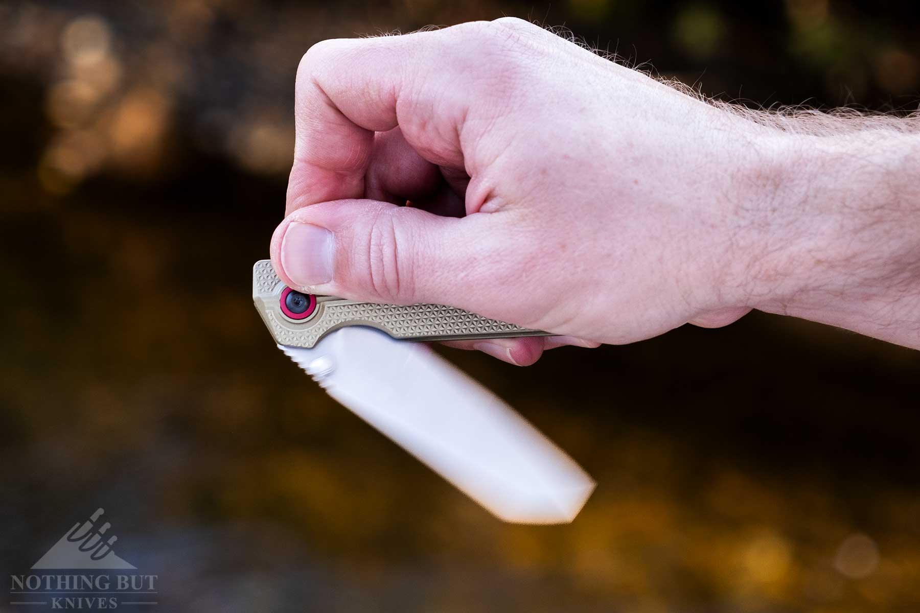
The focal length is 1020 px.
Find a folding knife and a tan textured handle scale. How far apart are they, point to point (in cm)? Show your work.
Folding knife: pixel (426, 395), depth ≈ 24.3 cm
Tan textured handle scale: pixel (368, 315), depth ≈ 24.6 cm
Offset across the image ≈ 2.4 cm
Depth offset = 24.6 - 24.3 = 0.3 cm
Total distance = sqrt(offset across the image^2 + depth offset^2) = sqrt(2.4^2 + 0.3^2) = 2.4 cm
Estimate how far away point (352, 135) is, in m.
0.24
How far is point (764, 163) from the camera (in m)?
0.21
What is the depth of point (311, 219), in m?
0.23
